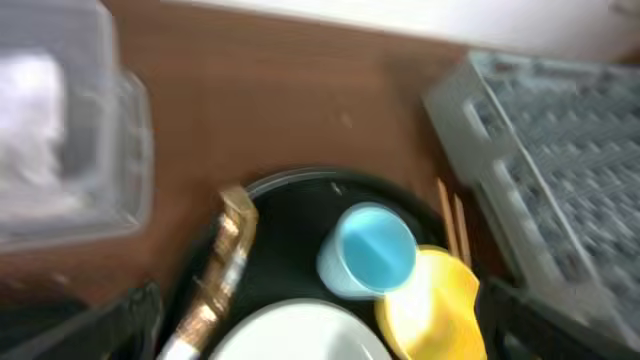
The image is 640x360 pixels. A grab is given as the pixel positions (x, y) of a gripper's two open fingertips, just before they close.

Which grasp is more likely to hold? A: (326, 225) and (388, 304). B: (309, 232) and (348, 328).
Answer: A

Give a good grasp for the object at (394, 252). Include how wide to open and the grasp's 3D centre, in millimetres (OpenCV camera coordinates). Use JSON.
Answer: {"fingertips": [[332, 224], [380, 304]], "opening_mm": 90, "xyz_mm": [34, 82, 323]}

